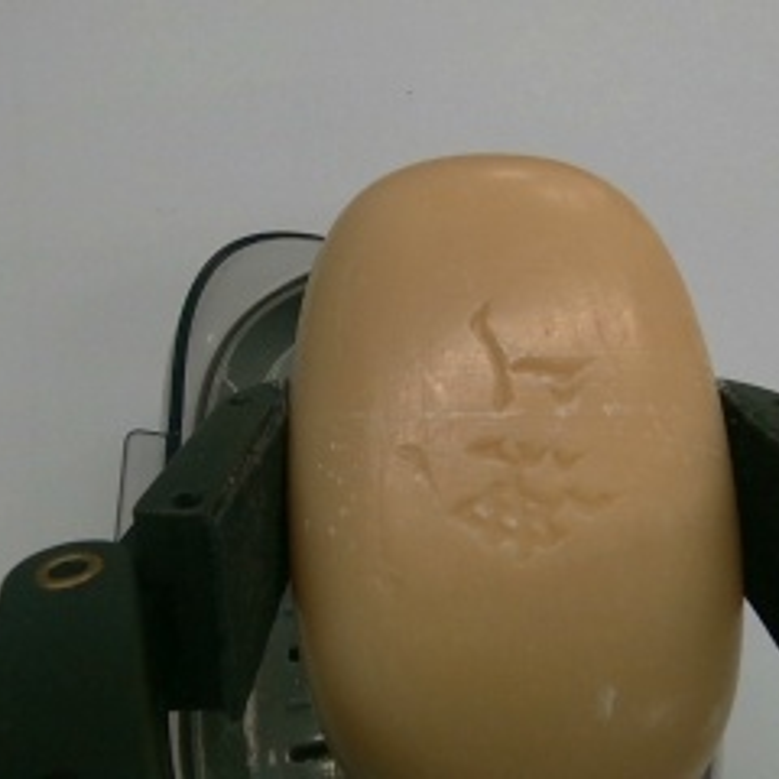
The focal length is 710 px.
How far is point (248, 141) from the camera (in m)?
0.233
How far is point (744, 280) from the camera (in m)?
0.224
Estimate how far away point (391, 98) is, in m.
0.251
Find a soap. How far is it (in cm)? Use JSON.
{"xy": [517, 527], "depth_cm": 7.7}
